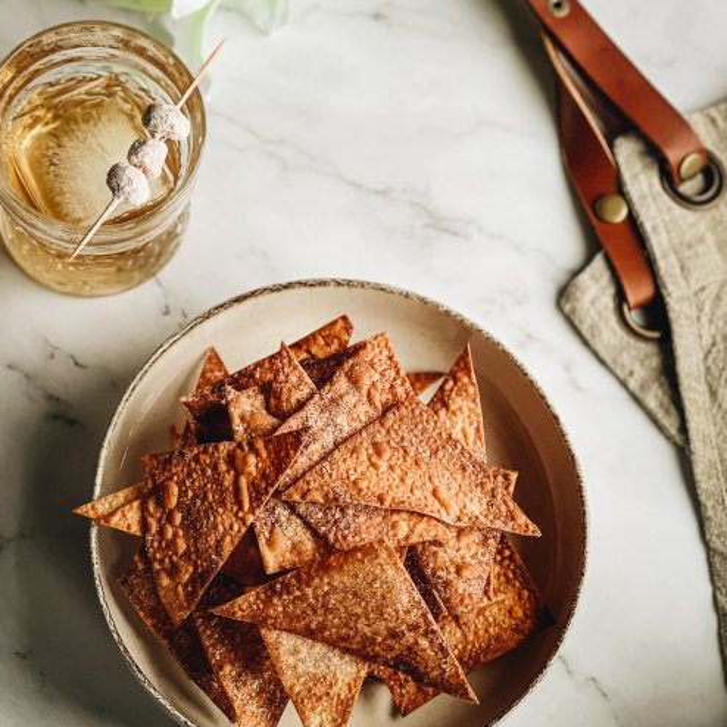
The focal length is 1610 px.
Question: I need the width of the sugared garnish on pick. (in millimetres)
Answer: 14 mm

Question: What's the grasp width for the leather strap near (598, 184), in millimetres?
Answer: 19 mm

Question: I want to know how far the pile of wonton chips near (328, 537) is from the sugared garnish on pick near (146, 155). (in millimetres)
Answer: 161 mm

